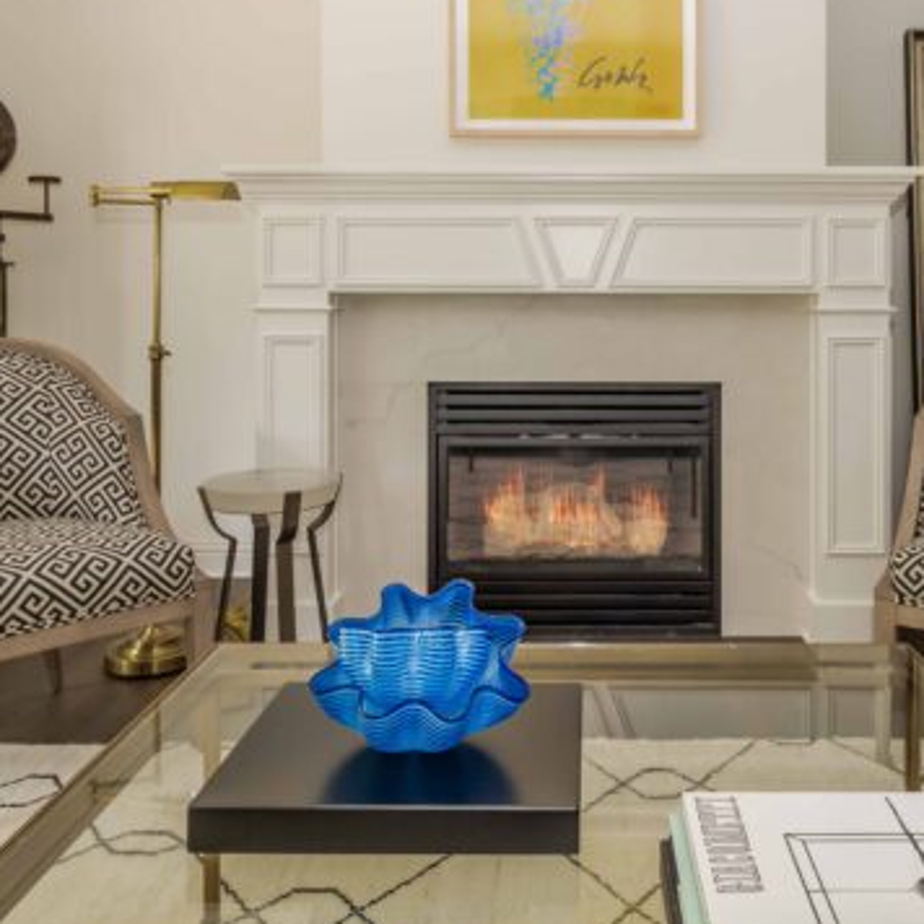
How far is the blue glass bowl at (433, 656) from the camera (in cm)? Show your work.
Edge pixels: (309, 683), (527, 683)
True size ≈ 23.6 cm
Apparent size = 527 - 309 = 218 px
Focal length ≈ 1010 px
Distance from the camera = focal length × true size / apparent size = 1010 × 23.6 / 218 = 109.3 cm
